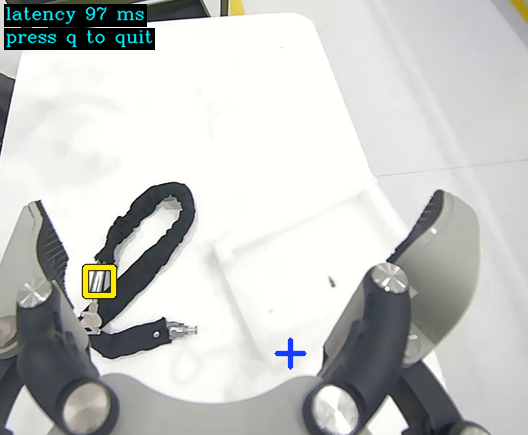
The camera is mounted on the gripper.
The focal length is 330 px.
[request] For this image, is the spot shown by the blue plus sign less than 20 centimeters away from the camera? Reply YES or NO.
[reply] NO
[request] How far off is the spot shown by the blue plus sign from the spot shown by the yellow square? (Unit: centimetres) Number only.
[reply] 26.6
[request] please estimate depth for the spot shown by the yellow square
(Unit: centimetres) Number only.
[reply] 42.9
